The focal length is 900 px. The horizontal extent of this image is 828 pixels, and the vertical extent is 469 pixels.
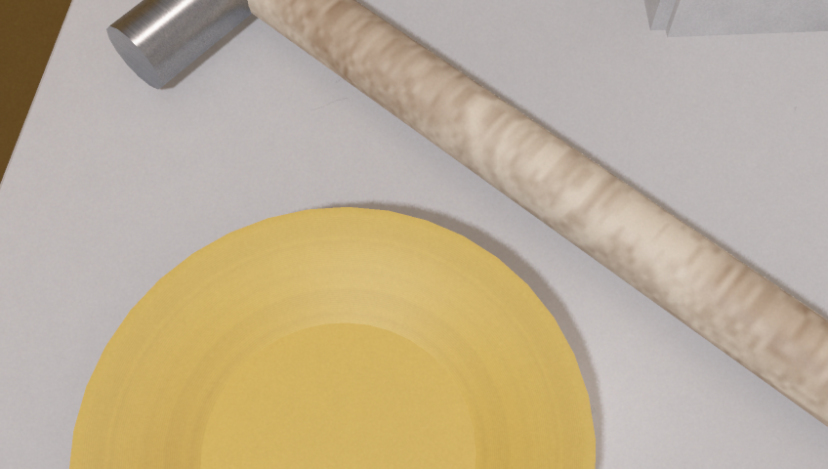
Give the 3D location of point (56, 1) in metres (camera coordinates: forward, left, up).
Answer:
(0.802, 0.318, 0.207)

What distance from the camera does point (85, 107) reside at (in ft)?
1.054

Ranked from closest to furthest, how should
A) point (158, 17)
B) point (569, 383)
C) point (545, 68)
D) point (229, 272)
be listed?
point (569, 383)
point (229, 272)
point (158, 17)
point (545, 68)

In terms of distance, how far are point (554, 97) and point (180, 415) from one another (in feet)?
0.545

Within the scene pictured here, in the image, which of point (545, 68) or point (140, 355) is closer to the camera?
point (140, 355)

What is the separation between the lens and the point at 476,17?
338mm

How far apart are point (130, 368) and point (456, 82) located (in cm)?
13.4

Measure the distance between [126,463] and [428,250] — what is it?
105mm

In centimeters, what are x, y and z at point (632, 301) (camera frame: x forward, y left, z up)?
(28.4, -6.9, -2.1)

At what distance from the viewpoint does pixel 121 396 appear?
0.254 meters

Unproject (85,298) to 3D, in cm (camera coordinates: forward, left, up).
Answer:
(28.7, 10.4, -2.0)

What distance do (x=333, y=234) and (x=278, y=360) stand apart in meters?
0.041

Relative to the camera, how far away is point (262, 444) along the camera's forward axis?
0.854 feet

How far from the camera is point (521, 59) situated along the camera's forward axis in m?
0.329

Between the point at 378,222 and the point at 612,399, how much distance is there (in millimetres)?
88

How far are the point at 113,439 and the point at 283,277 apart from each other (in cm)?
6.7

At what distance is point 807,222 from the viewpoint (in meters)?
0.296

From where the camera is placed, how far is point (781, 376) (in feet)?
0.833

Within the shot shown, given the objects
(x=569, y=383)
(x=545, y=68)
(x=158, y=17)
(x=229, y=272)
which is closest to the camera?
(x=569, y=383)

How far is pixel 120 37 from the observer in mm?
308

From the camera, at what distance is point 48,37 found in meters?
0.794

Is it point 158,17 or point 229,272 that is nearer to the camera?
point 229,272
